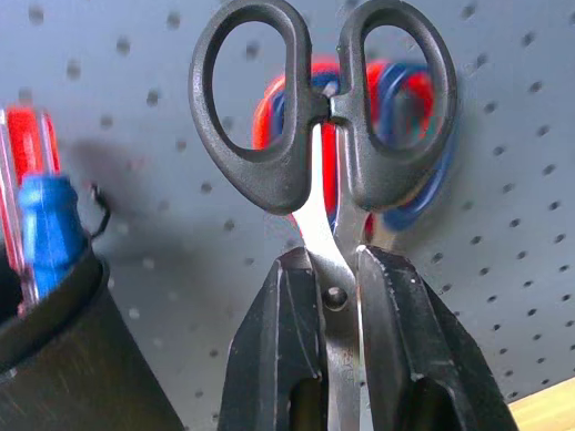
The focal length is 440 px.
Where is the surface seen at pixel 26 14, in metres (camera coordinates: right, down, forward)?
(-0.105, -0.081, 0.178)

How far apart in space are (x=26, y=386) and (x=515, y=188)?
9.39 inches

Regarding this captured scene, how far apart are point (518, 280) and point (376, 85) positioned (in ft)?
0.533

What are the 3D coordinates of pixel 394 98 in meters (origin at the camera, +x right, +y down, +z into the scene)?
(0.046, -0.050, 0.186)

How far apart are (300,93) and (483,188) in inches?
6.65

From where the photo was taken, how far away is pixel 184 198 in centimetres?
21.8

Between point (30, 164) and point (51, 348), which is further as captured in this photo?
point (30, 164)

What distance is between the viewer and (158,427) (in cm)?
19.5

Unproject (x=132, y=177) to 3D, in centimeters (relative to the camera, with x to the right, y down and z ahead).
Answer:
(-7.4, -1.8, 21.1)

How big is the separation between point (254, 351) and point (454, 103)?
72 mm

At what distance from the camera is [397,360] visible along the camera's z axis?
6.7 centimetres

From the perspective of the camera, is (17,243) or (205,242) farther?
(205,242)

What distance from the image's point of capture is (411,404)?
0.213 ft

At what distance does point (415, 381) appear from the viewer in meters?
0.063

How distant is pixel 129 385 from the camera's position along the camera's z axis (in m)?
0.178

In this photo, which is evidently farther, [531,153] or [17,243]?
[531,153]

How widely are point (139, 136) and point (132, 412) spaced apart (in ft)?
0.395

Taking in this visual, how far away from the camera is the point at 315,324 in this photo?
0.072 m

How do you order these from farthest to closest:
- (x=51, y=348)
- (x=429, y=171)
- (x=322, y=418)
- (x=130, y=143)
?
(x=130, y=143) → (x=51, y=348) → (x=429, y=171) → (x=322, y=418)

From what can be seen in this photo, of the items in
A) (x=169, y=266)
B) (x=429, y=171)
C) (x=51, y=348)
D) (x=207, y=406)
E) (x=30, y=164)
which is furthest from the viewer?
(x=207, y=406)

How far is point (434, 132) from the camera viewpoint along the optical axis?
0.099m

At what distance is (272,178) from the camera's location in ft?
0.317

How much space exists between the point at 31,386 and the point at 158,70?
0.430 ft
